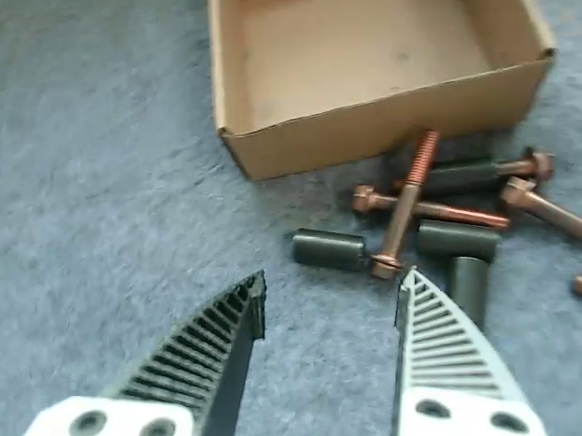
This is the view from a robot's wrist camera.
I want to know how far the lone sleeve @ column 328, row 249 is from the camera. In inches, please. It's about 8 in away.
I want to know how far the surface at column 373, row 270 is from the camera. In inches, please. It's about 8 in away.
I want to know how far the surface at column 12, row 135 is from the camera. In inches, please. It's about 12 in away.
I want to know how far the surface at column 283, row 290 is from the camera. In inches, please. It's about 8 in away.
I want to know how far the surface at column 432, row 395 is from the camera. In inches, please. It's about 3 in away.
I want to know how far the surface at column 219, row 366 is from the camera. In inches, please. It's about 4 in away.
